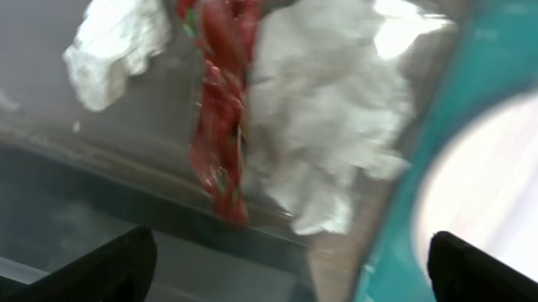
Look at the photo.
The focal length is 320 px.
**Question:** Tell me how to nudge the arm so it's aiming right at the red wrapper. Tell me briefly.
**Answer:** Roughly 0.037 m to the left and 0.063 m up.

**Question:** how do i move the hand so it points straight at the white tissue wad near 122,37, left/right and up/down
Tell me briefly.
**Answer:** Adjust 0.089 m to the left and 0.046 m up.

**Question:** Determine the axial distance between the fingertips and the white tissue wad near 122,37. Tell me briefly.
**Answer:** Around 0.098 m to go.

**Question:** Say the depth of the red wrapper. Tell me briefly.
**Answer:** Roughly 0.158 m from the viewpoint.

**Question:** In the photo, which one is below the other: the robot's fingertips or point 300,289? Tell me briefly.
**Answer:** In the photo, point 300,289 is below the robot's fingertips.

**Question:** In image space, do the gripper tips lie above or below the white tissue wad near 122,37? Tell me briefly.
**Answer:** The gripper tips appear below the white tissue wad near 122,37 in the picture.

